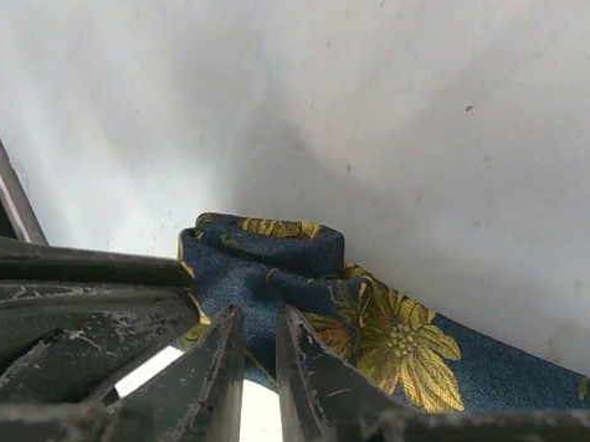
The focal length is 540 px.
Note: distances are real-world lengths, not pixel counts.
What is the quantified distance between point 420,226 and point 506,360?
4.1cm

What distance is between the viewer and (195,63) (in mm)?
187

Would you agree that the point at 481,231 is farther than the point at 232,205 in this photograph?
No

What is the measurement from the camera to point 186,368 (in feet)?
0.312

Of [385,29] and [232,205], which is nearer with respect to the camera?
[385,29]

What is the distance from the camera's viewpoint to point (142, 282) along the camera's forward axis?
150 mm

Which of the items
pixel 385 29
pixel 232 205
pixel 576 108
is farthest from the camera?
pixel 232 205

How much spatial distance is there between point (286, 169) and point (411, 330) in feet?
0.209

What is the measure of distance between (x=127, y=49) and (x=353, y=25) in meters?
0.100

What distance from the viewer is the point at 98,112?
22.6cm

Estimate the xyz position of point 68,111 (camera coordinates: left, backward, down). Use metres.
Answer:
(0.103, -0.240, -0.050)

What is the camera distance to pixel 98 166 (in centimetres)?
23.5

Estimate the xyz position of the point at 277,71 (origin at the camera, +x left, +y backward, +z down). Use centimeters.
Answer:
(0.6, -16.7, -4.6)

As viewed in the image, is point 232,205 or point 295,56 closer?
point 295,56

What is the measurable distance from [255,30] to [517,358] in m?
0.120

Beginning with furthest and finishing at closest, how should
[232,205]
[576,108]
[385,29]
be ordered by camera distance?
[232,205] > [385,29] > [576,108]

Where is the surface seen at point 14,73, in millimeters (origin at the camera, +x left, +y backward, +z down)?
(141, -263, -74)

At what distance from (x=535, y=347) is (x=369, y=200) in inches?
2.28

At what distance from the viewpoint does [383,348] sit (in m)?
0.150

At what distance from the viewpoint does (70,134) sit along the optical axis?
24.3 centimetres

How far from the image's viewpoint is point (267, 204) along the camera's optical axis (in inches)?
7.07

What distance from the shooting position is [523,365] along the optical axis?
12.6 cm

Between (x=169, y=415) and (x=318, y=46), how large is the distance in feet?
0.381
